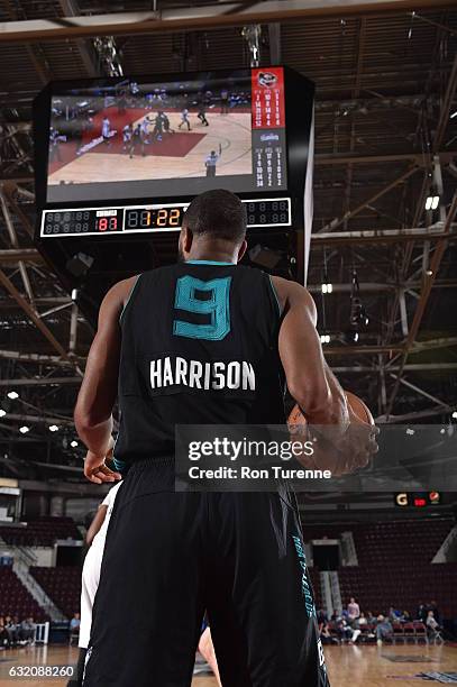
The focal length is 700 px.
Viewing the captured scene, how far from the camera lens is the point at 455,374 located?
13.9m

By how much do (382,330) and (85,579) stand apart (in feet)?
32.3

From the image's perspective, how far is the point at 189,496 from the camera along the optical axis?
139cm

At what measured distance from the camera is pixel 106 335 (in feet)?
5.39

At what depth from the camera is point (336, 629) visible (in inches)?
715

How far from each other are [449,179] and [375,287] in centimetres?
195

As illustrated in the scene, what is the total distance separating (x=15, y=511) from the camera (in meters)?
26.1

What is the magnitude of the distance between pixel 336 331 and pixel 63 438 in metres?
11.2

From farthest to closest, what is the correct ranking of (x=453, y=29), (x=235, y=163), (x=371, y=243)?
(x=371, y=243), (x=453, y=29), (x=235, y=163)

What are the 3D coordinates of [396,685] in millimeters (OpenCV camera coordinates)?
(1780, 3614, 7434)

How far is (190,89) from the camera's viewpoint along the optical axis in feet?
13.9

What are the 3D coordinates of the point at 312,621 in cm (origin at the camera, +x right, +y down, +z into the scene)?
(16, 54, 136)

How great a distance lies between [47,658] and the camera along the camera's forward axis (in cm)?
1202

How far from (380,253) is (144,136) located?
717 centimetres

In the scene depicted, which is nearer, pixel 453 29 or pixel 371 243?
pixel 453 29

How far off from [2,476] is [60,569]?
14.8 feet

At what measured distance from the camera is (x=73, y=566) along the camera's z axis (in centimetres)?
2564

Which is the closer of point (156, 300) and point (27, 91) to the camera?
point (156, 300)

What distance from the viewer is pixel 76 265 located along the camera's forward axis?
413 cm

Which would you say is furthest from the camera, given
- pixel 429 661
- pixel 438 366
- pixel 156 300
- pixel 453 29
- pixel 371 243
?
pixel 438 366

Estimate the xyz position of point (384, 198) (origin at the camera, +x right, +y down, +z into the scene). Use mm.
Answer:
(2062, -1921, 9289)

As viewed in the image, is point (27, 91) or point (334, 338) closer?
point (27, 91)

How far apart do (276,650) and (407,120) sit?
7.29 meters
